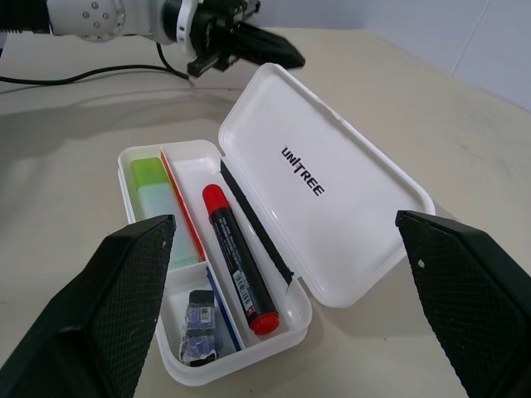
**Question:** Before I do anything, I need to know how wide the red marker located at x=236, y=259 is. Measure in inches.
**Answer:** 0.7 inches

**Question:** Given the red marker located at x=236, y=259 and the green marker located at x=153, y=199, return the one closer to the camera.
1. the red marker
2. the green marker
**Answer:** 1.

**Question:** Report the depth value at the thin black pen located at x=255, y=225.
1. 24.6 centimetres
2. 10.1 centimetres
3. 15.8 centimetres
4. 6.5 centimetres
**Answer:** 1.

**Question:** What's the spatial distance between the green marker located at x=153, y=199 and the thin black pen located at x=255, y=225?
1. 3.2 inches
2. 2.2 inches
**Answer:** 1.

